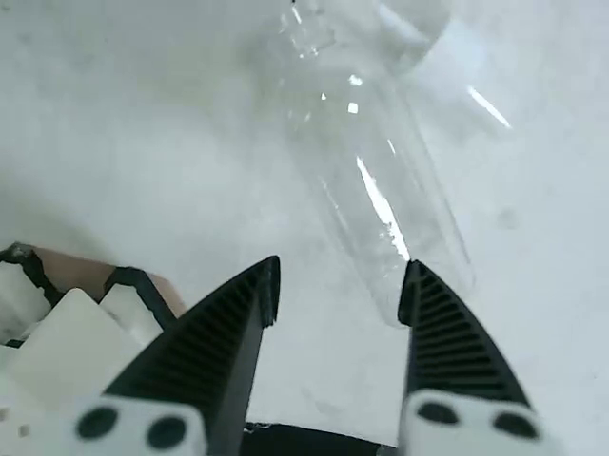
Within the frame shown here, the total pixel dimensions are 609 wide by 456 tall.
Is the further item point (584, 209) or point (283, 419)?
point (283, 419)

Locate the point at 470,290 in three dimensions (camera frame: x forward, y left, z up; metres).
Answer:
(0.188, -0.069, -0.027)

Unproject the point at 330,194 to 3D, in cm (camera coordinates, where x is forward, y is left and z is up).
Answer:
(17.4, -0.7, 1.4)

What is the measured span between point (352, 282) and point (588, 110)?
0.362 feet

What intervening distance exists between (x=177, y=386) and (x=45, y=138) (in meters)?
0.146

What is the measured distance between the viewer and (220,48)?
6.03 inches

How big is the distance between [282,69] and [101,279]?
144mm

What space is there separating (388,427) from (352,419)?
0.020 m

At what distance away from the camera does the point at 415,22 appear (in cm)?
14.3

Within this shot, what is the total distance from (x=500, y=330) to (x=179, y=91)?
6.70 inches

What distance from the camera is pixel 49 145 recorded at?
0.182 metres

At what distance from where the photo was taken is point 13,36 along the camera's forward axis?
0.164m

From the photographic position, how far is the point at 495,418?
0.076m

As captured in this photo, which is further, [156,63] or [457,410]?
[156,63]

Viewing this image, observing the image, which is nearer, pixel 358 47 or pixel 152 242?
pixel 358 47

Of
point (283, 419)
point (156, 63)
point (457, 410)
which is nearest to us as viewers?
point (457, 410)

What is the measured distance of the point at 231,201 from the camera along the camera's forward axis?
18.0 centimetres

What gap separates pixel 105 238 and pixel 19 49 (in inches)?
3.24

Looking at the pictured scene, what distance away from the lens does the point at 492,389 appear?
83 mm

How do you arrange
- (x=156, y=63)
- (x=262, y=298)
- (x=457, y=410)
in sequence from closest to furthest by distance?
(x=457, y=410) < (x=262, y=298) < (x=156, y=63)

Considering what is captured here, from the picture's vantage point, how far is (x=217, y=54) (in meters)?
0.154

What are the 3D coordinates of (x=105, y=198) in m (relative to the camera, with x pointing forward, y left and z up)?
(0.186, 0.090, 0.013)

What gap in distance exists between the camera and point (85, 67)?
16.5cm
